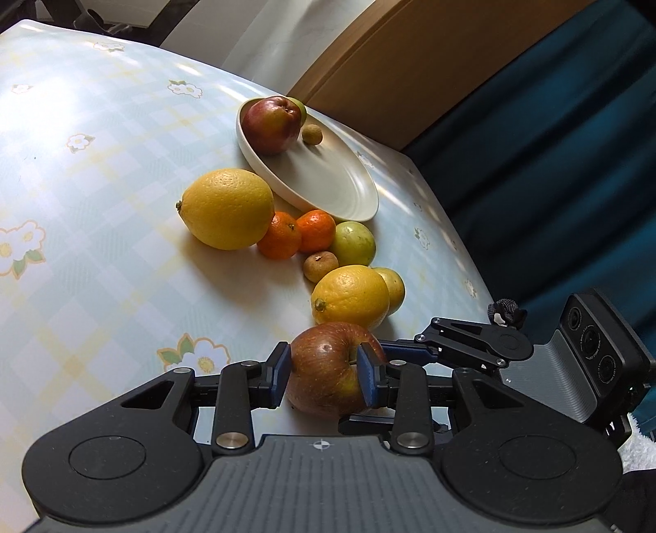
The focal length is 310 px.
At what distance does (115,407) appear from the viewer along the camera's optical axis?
0.207 feet

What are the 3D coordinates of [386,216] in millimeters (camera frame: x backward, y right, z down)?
(-426, 91, -86)

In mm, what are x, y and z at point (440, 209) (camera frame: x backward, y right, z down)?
(-647, 266, -153)

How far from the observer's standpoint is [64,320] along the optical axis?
0.117 metres

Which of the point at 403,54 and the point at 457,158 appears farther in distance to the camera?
the point at 457,158

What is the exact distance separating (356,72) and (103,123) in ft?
1.464

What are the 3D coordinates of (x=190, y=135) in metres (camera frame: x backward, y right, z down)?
(-0.247, -0.124, -0.133)

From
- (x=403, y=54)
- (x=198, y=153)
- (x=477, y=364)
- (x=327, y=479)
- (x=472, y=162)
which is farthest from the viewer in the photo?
(x=472, y=162)

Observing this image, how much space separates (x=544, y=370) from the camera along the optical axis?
172 mm

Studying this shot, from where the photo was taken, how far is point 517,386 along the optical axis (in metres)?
0.167

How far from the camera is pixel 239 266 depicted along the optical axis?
216 millimetres

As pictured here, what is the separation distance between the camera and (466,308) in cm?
46.3

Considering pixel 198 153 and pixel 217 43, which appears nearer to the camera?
pixel 198 153

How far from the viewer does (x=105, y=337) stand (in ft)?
0.429

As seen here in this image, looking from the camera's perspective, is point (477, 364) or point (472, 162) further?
point (472, 162)

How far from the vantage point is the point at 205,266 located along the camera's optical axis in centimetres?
19.7

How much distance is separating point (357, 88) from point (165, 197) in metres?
0.464

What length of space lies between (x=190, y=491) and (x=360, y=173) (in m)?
0.401

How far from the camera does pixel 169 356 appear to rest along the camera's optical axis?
0.498ft

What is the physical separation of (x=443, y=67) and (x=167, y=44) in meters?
0.856

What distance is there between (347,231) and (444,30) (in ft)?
1.576

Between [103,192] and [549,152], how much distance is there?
0.801m

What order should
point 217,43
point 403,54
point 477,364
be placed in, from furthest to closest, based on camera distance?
point 217,43 → point 403,54 → point 477,364
